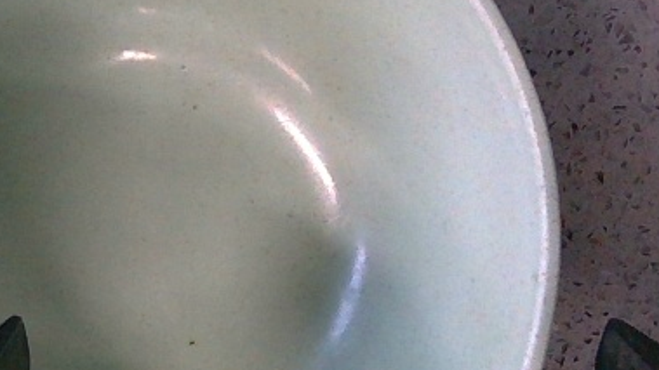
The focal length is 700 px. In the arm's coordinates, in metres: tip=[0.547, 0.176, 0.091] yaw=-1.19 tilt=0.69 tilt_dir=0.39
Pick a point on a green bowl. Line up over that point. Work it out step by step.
Green bowl: at (119, 190)
Going straight down, the gripper lands at: (276, 323)
Gap right in the picture ≈ -0.036 m
Gap up in the picture ≈ 0.029 m
Picture right, in the arm's axes = (cos(yaw), sin(yaw)) = (cos(-1.19), sin(-1.19)) = (0.372, -0.928)
Picture up, in the arm's axes = (-sin(yaw), cos(yaw)) = (0.928, 0.372)
Move = gap right × picture right + gap up × picture up = -0.036 × (0.372, -0.928) + 0.029 × (0.928, 0.372) = (0.014, 0.044) m
Target = tip + move = (0.547, 0.176) + (0.014, 0.044) = (0.561, 0.220) m
Distance to move = √(0.014² + 0.044²) = 0.046 m
Lined up to begin with (within 0.02 m)? 0.046 ≥ 0.02, so no
